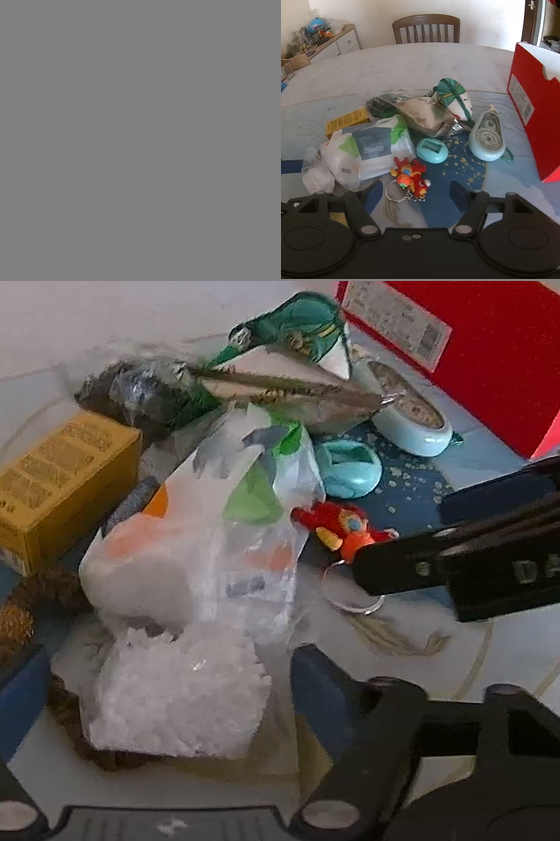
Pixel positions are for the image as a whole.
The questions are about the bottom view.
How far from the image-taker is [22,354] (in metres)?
0.291

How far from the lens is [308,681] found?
0.418ft

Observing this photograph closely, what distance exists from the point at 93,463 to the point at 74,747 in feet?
0.355

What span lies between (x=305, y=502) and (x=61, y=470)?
107 millimetres

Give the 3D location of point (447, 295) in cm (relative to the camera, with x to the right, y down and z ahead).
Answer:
(12.4, -17.8, 33.8)

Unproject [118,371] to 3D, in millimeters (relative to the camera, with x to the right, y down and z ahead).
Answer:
(-72, -88, 236)

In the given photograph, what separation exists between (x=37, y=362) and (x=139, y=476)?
0.128 meters

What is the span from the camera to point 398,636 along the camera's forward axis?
229mm

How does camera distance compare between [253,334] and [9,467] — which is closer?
[9,467]

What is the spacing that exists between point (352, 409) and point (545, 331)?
16.5cm

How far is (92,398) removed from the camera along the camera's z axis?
228 mm

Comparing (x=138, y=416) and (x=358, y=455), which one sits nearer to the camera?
(x=138, y=416)

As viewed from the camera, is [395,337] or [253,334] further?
[395,337]

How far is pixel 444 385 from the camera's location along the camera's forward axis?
14.68 inches

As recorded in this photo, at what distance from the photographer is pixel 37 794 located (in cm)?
15.1

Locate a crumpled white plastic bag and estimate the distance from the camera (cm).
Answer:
(176, 696), 14.8 cm

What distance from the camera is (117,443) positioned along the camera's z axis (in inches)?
8.41

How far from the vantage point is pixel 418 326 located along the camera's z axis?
1.210 ft
